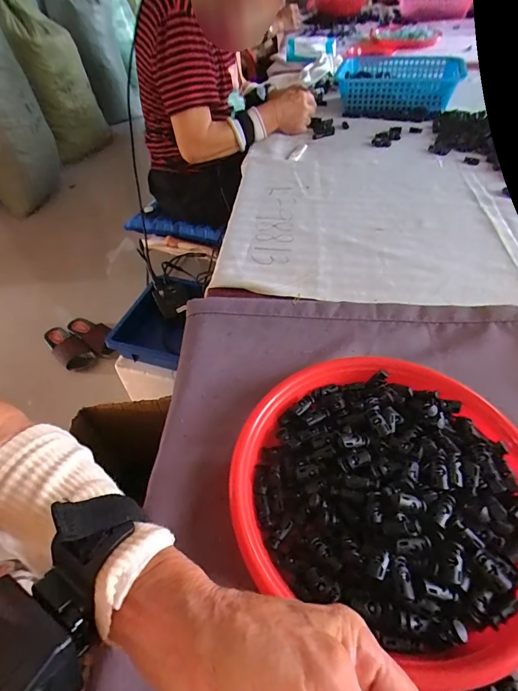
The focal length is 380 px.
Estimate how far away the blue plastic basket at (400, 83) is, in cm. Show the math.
Opposite edges: (335, 76), (466, 76)
True size ≈ 33.7 cm
Size in the image = 466 - 335 = 131 px
Distance from the camera = focal length × true size / size in the image = 380 × 33.7 / 131 = 97.8 cm
